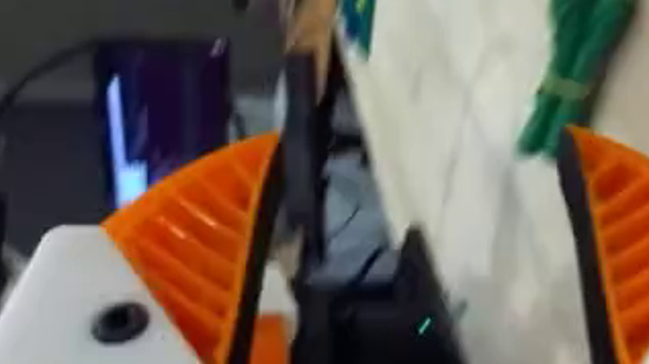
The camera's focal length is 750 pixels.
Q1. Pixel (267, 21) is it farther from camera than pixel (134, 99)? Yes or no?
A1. Yes.

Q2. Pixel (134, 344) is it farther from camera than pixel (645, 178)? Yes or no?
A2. No.

